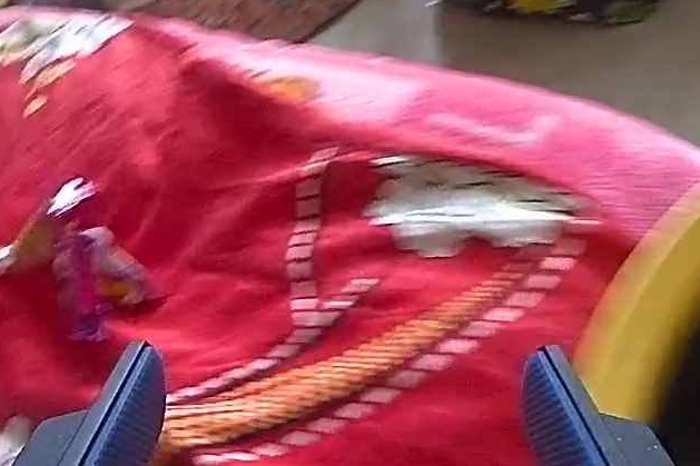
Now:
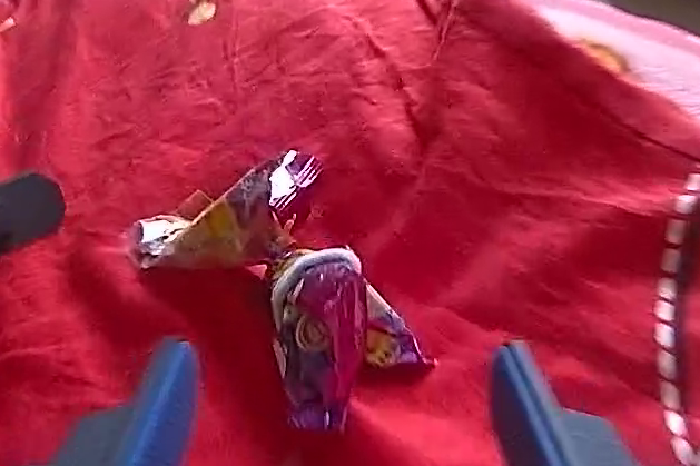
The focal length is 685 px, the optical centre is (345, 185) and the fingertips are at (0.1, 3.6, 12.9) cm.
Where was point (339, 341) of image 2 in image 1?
[80, 286]
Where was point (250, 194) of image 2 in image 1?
[48, 213]
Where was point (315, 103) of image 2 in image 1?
[100, 154]
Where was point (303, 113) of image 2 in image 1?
[93, 162]
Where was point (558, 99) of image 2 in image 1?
[241, 120]
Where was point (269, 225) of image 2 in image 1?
[59, 229]
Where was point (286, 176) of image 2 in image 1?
[66, 195]
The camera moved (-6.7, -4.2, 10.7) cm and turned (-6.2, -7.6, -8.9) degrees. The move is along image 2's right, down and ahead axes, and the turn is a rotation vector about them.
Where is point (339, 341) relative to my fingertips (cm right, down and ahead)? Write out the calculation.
Same point in image 1: (80, 286)
Lens distortion: significant, but it mostly cancels in the depth
With the camera's turn undone = (80, 286) rotated by (6.2, 7.6, 8.9) degrees = (175, 176)
Parallax in y = 176 − 341 = -165 px
Pixels from centre = 176 − 185 = -9 px
Depth = (focal length × move down − pixels from centre × move ahead) ÷ parallax = (685 × (-4.2) − (-9) × 10.7) ÷ (-165) = (-2877 − (-96.3)) ÷ (-165) = -2780.7 ÷ (-165) = 16.9 cm
Right of the camera = (x − centre x) × depth ÷ focal length = (339 − 345) × 16.9 ÷ 685 = -0.1 cm
Down from the camera = (y − centre y) × depth ÷ focal length = (341 − 185) × 16.9 ÷ 685 = 3.8 cm
Offset = (right, down, depth) − fingertips = (-0.1, 3.8, 16.9) − (0.1, 3.6, 12.9) = (-0.2, 0.2, 4.0) cm
Would the fingertips close on that exact spot? no
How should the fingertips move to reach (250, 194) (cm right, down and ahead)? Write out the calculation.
Same point in image 1: (48, 213)
Lens distortion: too large to triangulate
Depth ≈ 20.2 cm
Right of the camera = (x − centre x) × depth ÷ focal length = (250 − 345) × 20.2 ÷ 685 = -2.8 cm
Down from the camera = (y − centre y) × depth ÷ focal length = (194 − 185) × 20.2 ÷ 685 = 0.3 cm
Offset = (right, down, depth) − fingertips = (-2.8, 0.3, 20.2) − (0.1, 3.6, 12.9) = (-2.9, -3.3, 7.3) cm
Would the fingertips close on that exact spot? no
